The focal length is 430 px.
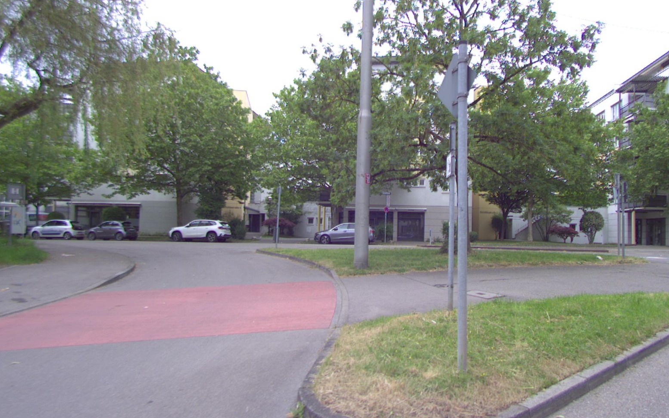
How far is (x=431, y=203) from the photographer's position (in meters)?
37.9

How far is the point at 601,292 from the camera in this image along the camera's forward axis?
26.7ft

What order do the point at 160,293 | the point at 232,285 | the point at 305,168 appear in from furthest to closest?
the point at 305,168 > the point at 232,285 > the point at 160,293

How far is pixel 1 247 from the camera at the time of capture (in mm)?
15232

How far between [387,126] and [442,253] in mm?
5630

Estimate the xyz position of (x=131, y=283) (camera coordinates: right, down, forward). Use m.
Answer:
(-4.81, 1.71, 10.35)

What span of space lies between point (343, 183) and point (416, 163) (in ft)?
10.2

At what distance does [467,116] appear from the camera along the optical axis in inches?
142

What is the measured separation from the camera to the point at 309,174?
30.3m

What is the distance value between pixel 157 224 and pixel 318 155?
2146cm

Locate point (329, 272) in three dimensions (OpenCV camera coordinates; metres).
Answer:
(-0.14, 1.74, 12.14)

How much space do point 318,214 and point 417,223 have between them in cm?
918

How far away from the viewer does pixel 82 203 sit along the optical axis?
4339 centimetres

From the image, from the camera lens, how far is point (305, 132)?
28858 millimetres

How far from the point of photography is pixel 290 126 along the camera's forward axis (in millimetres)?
33480

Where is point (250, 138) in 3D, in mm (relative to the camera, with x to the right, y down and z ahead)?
(-6193, -5067, 32114)

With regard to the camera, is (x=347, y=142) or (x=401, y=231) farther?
(x=401, y=231)

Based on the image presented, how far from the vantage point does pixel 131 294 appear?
8737 mm

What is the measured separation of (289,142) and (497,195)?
18.3 metres

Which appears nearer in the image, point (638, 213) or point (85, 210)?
point (638, 213)

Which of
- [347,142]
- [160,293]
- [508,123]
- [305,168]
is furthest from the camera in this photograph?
[305,168]

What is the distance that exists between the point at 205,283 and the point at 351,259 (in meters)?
4.84

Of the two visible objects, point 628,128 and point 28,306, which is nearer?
point 28,306
